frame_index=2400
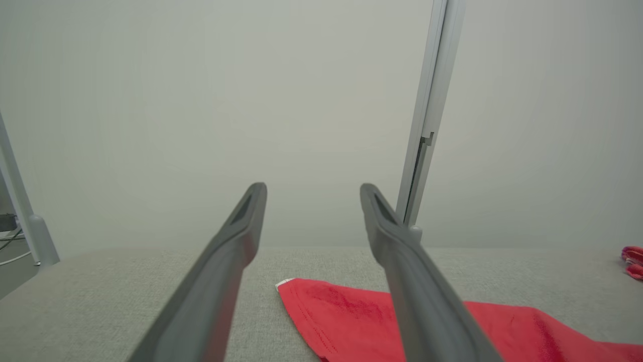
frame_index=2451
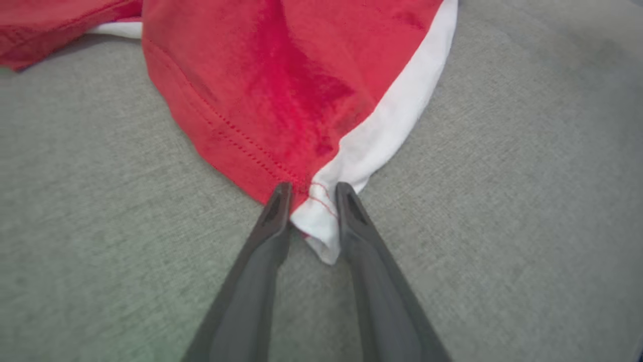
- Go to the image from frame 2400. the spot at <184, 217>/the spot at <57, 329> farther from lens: spot at <184, 217>
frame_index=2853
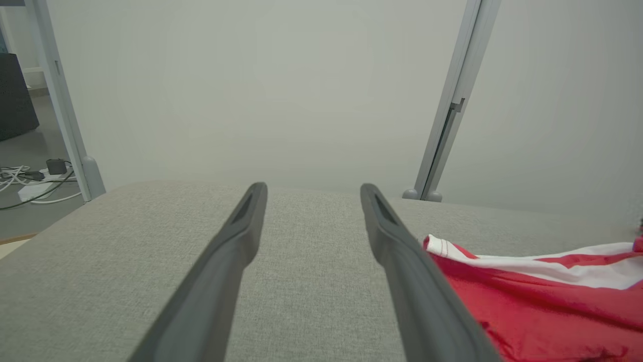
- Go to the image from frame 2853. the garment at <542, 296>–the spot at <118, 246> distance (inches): 17.2
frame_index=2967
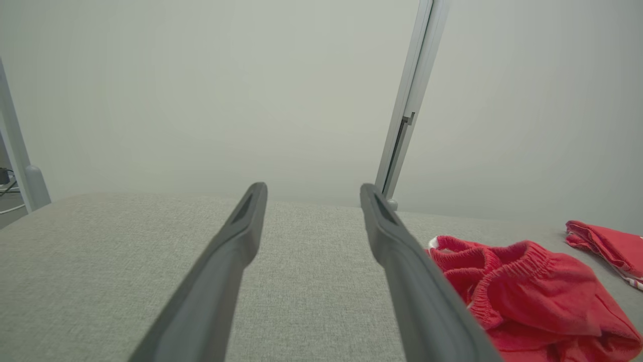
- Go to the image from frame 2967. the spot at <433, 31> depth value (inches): 22.5
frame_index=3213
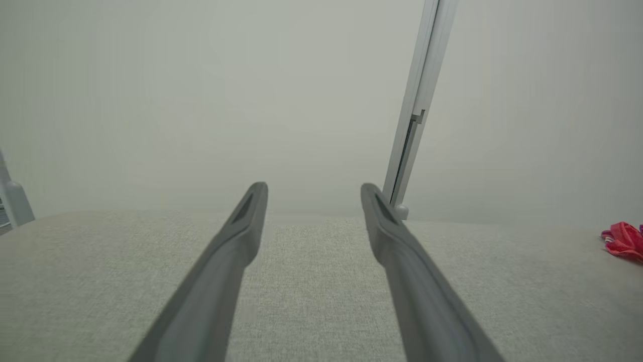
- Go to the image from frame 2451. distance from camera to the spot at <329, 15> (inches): 5.2
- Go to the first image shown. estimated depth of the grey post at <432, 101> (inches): 22.7
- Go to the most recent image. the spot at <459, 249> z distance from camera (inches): 12.8
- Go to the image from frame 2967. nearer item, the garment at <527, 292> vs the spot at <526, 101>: garment at <527, 292>
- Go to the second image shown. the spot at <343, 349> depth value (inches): 3.0
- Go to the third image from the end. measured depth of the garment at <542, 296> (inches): 8.7
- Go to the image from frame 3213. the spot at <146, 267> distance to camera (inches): 9.9
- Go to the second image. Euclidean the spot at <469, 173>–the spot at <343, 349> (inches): 3.6
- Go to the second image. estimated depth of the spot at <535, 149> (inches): 4.9
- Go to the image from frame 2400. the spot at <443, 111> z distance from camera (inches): 22.9
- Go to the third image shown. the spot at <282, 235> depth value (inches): 11.8
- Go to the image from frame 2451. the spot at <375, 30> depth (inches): 5.4
